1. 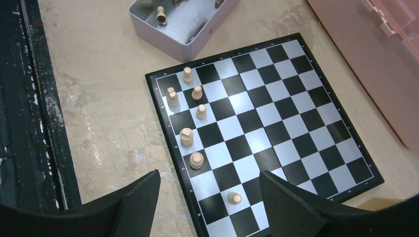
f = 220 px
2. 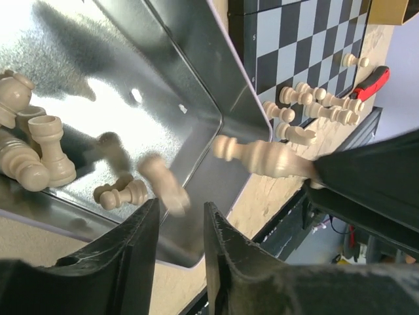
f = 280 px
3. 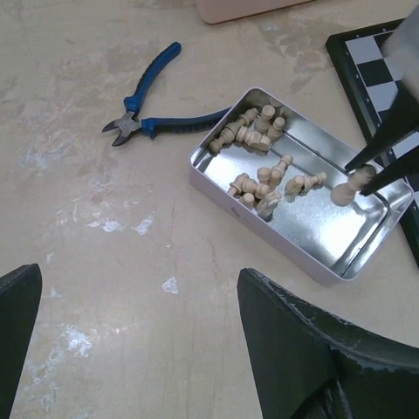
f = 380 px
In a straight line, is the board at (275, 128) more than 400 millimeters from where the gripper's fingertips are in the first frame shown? no
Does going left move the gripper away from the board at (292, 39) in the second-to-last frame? yes
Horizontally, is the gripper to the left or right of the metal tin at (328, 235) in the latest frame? left
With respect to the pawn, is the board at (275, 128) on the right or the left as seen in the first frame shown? right
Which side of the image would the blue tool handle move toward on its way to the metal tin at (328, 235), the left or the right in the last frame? right
